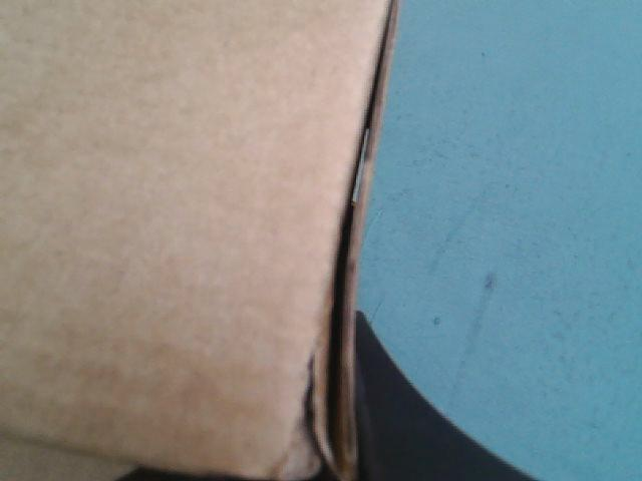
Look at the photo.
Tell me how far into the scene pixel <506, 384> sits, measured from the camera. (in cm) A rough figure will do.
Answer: 26 centimeters.
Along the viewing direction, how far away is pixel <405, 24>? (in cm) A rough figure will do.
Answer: 32 centimeters.
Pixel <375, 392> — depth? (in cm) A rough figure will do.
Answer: 8 centimeters.
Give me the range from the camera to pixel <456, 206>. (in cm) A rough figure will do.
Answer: 29 centimeters.
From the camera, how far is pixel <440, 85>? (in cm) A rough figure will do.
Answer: 31 centimeters.
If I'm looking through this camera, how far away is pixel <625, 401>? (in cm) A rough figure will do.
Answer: 26 centimeters.
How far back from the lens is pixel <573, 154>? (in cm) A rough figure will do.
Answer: 30 centimeters.
